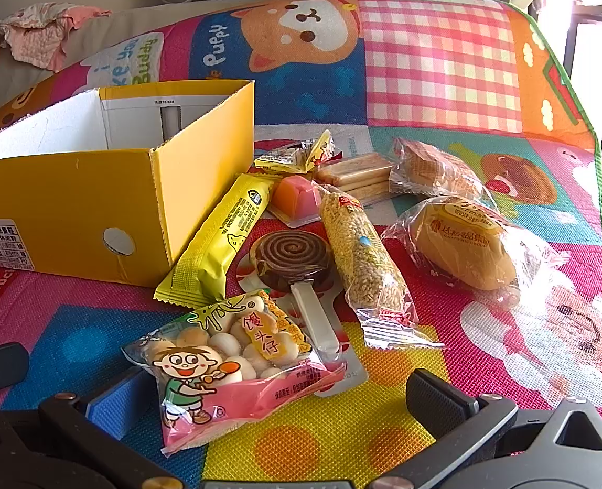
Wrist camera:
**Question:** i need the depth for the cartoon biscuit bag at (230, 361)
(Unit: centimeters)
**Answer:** Roughly 13.4 cm from the viewpoint.

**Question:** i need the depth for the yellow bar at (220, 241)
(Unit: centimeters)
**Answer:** Roughly 20.1 cm from the viewpoint.

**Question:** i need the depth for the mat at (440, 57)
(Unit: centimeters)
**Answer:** Roughly 39.9 cm from the viewpoint.

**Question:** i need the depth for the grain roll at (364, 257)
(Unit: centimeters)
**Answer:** Roughly 18.1 cm from the viewpoint.

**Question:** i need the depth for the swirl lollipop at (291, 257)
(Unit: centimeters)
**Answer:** Roughly 20.2 cm from the viewpoint.

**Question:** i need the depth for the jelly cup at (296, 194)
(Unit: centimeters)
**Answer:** Roughly 25.7 cm from the viewpoint.

